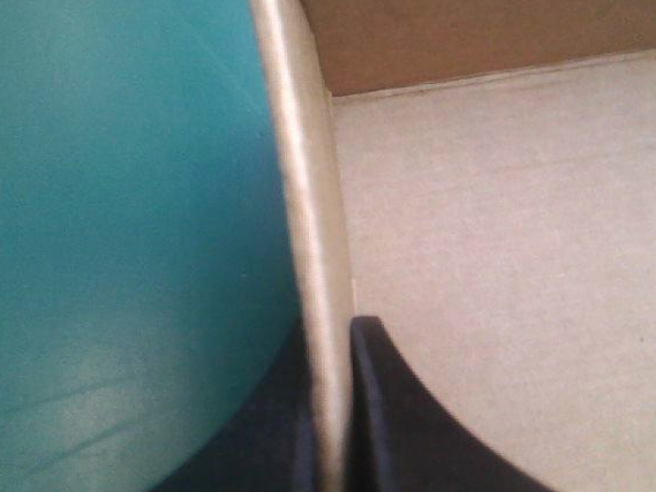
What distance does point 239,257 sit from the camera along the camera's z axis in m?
0.175

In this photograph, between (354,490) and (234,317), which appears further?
(234,317)

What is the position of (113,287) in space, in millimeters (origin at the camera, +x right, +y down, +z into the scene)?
(-64, 12, 173)

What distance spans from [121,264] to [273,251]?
0.046 meters

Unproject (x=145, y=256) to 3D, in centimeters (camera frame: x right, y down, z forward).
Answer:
(-5.5, 0.3, 17.4)

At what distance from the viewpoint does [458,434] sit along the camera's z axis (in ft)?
0.249

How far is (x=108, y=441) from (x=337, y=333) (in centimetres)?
11.3

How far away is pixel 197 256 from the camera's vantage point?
17.4 centimetres

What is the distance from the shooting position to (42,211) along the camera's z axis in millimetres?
175

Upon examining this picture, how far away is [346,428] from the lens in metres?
0.089

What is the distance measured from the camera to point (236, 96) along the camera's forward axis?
0.173 metres

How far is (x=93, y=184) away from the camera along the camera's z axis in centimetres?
17.4

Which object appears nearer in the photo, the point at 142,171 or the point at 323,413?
the point at 323,413

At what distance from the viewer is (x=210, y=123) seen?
17.2 centimetres

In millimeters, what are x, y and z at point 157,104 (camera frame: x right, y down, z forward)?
(-52, -43, 172)

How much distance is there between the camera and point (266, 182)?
0.176 m

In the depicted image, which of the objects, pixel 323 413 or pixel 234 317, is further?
pixel 234 317

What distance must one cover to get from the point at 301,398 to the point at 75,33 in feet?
0.471

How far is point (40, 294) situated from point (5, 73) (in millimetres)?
69

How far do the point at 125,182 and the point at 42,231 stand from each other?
0.029 m

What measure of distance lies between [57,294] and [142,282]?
0.025m
